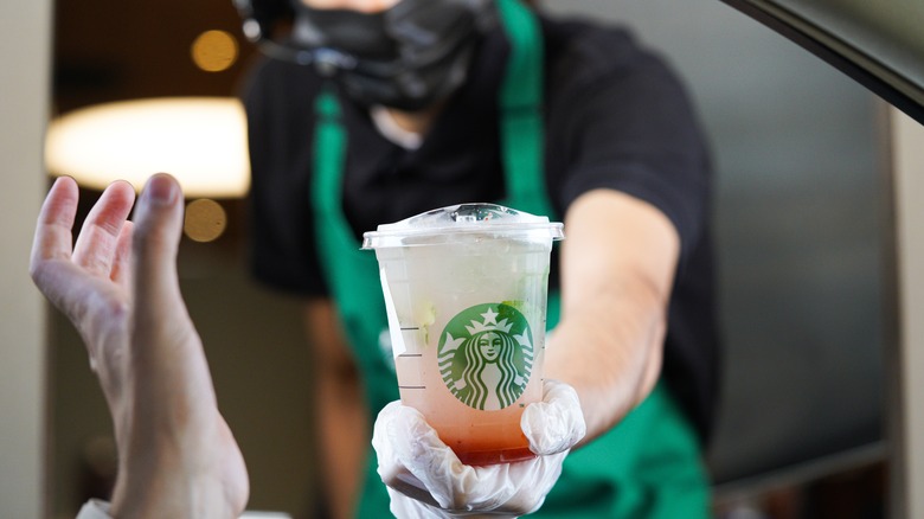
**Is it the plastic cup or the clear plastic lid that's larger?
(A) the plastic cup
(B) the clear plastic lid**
(A) the plastic cup

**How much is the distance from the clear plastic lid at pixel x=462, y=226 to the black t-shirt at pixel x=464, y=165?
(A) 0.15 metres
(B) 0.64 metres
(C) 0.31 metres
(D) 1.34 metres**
(B) 0.64 metres

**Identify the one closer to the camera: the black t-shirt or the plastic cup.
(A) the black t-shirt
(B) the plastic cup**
(B) the plastic cup

